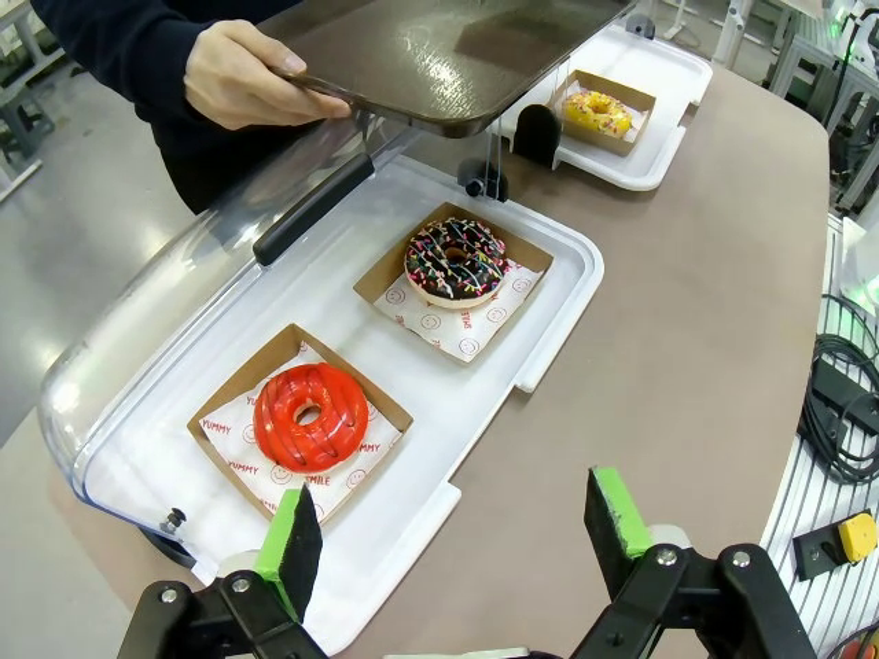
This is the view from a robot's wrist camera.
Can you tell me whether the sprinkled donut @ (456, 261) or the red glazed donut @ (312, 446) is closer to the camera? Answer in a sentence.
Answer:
Between the sprinkled donut @ (456, 261) and the red glazed donut @ (312, 446), the lens is nearest to the red glazed donut.
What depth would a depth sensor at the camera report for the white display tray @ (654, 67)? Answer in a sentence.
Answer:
From the viewpoint of this photo, the white display tray @ (654, 67) is 70.9 centimeters away.
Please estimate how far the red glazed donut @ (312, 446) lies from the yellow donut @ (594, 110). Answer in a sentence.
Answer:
The real-world distance between the red glazed donut @ (312, 446) and the yellow donut @ (594, 110) is approximately 54.1 centimeters.
